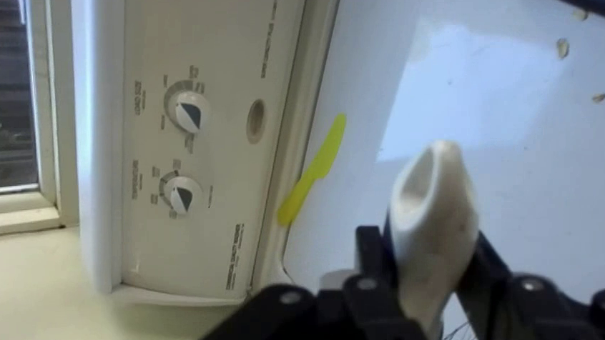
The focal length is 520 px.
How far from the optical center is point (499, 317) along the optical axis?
13.0 cm

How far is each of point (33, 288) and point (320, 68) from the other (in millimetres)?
486

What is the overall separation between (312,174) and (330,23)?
0.141m

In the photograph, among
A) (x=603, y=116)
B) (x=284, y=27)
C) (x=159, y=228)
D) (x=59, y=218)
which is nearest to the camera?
(x=603, y=116)

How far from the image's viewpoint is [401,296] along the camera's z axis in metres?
0.153

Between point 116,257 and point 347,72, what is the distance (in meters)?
0.332

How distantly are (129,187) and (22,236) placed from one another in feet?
1.087

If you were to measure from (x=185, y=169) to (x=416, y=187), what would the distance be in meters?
0.416

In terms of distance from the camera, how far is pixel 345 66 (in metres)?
0.455

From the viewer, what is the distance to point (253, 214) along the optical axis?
0.580m

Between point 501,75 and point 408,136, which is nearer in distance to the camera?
point 501,75

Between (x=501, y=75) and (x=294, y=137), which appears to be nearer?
(x=501, y=75)

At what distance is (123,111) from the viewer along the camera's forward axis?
1.660ft

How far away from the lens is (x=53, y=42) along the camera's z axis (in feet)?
2.145

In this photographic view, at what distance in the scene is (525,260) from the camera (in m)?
0.314

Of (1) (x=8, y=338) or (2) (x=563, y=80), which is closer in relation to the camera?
(2) (x=563, y=80)

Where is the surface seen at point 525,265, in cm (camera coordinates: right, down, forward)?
(13.7, 5.9, 31.4)

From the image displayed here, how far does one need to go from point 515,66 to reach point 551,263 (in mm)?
119

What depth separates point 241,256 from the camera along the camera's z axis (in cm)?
60.2

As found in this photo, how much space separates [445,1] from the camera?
0.355 meters

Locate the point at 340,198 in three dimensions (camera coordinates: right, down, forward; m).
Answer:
(0.034, 0.027, 0.477)

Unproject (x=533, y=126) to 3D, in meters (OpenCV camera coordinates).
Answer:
(0.135, -0.025, 0.304)

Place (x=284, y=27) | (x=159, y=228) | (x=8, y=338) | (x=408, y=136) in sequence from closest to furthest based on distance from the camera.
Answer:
(x=408, y=136) < (x=284, y=27) < (x=159, y=228) < (x=8, y=338)
